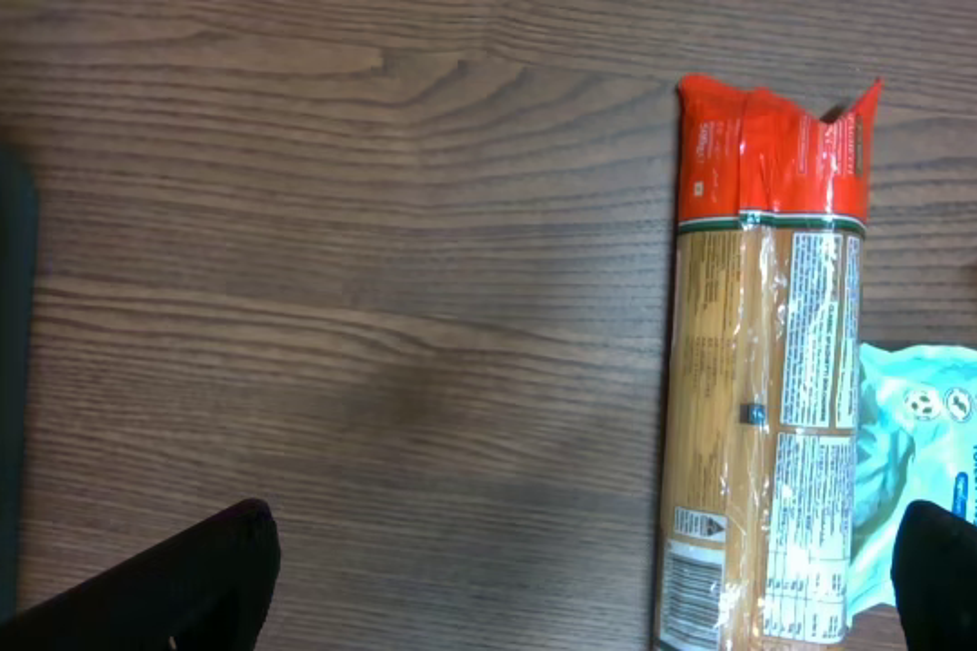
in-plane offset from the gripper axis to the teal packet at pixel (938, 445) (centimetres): right by 15.0 and down by 7.8
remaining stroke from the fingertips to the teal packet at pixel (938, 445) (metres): 0.125
